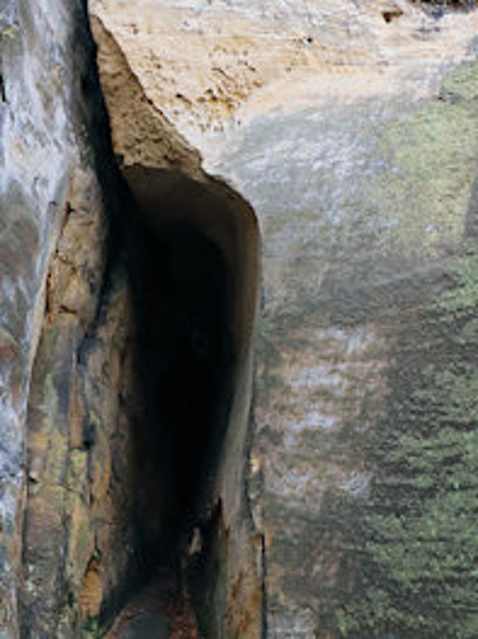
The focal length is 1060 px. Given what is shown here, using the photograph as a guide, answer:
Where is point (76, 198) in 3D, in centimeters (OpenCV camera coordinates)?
(-162, -122, 1058)

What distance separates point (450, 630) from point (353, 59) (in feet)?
19.1

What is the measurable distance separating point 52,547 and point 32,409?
4.02 feet

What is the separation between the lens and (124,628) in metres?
10.7

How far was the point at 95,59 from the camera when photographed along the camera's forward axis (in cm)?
1134

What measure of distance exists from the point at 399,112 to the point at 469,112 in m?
0.68

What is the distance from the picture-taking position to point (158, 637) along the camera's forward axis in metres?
10.6

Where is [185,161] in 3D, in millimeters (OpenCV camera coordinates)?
(-535, -1586, 10579)

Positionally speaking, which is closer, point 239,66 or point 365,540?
point 365,540

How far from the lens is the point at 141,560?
11926 millimetres

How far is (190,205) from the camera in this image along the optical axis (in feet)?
38.6

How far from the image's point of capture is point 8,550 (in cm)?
836

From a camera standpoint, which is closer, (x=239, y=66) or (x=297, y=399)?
(x=297, y=399)

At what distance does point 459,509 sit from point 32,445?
3.84 metres

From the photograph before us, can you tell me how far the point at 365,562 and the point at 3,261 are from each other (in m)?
3.65

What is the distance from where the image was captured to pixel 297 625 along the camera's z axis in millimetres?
8107

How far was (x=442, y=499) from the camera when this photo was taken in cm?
817

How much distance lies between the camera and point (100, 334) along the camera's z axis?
11356 millimetres

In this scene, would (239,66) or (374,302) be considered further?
(239,66)

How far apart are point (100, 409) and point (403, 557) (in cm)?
402

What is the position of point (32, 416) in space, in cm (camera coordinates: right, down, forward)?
(-186, 86, 973)
